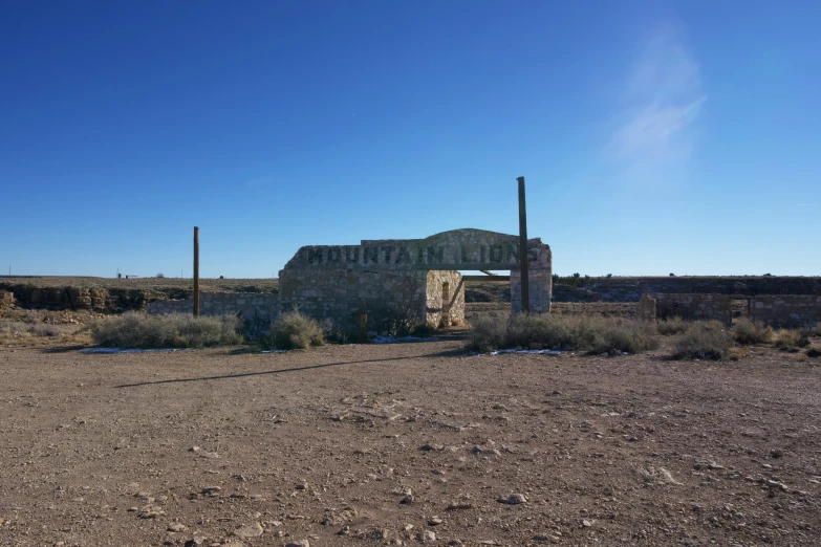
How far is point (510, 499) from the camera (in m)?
4.273
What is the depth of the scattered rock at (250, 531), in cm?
379.9
